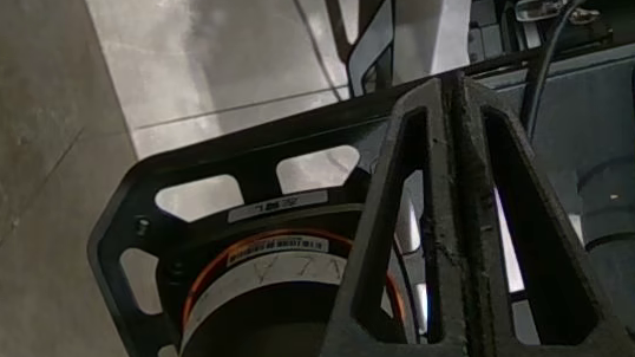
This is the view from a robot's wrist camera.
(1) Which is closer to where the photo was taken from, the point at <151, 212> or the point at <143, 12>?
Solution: point at <151, 212>
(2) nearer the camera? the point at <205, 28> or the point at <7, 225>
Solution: point at <7, 225>
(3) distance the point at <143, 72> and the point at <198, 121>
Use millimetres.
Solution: 106
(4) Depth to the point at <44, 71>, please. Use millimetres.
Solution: 877
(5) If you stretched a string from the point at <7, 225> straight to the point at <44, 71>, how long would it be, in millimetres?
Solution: 221
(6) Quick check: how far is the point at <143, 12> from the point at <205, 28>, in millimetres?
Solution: 86
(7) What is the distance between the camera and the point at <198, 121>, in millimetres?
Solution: 1160
